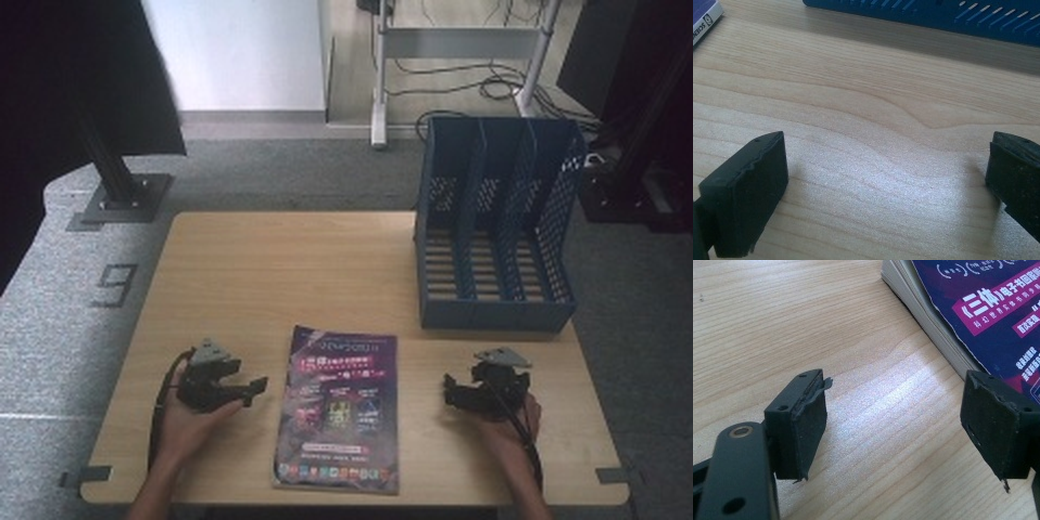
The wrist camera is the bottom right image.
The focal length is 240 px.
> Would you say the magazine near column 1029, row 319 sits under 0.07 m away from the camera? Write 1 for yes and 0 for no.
0
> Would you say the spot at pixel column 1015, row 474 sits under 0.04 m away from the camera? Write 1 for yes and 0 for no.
0
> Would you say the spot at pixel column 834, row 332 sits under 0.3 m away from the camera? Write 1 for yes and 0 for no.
1
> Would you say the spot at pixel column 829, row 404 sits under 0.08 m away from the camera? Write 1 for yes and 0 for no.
0
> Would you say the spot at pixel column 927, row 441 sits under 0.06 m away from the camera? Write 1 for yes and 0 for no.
0
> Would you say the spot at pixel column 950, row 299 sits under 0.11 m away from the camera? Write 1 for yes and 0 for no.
0
